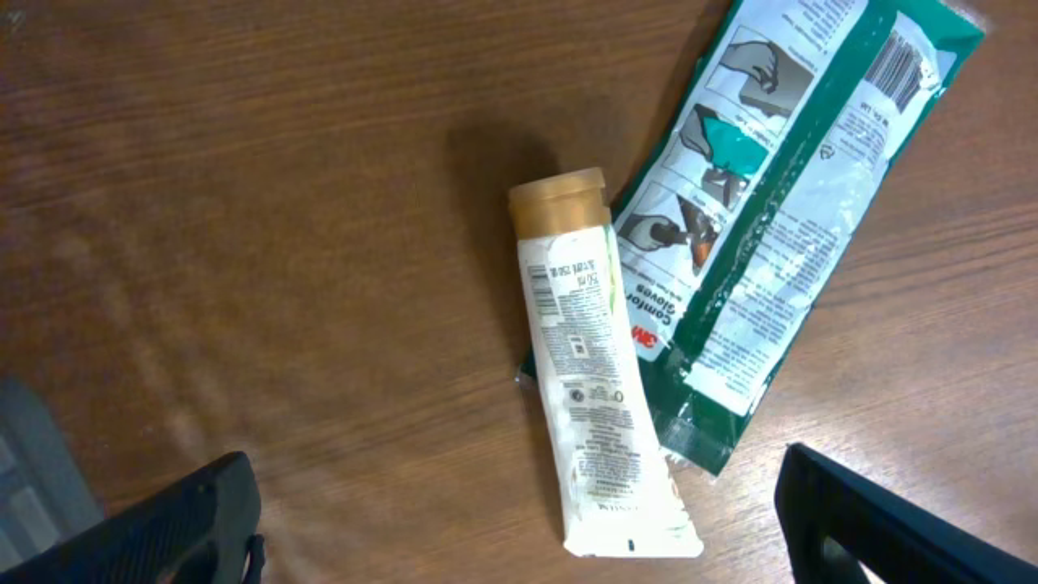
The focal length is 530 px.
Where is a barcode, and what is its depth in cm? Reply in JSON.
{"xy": [896, 72], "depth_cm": 29.5}
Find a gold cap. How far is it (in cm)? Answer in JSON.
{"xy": [557, 205], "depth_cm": 24.0}
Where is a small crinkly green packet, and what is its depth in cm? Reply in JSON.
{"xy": [827, 72], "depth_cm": 28.8}
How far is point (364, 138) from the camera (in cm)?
27.0
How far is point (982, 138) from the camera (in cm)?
32.9
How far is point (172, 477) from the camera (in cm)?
27.1
